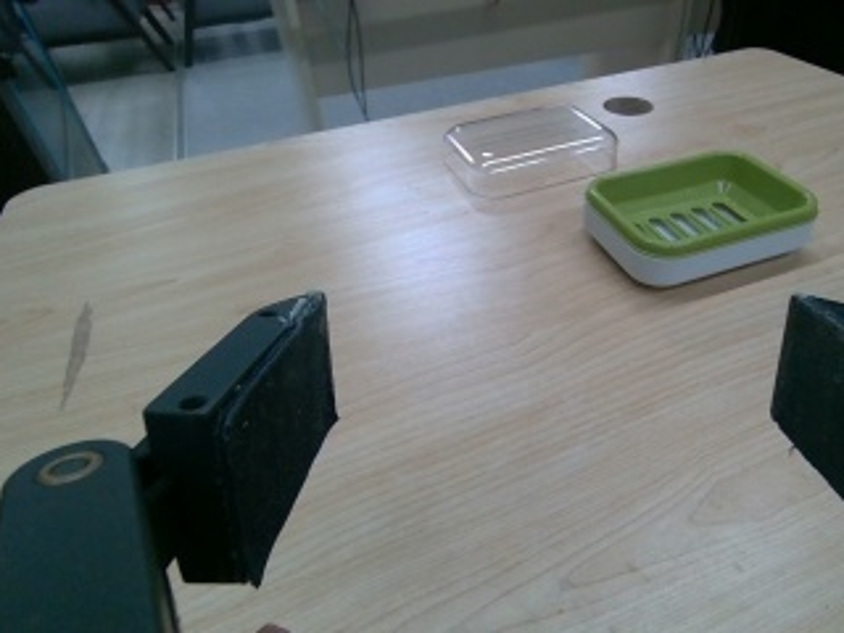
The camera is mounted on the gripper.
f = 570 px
Ignore everything else; how wide is the green soap dish (mm)? Digits only. 137
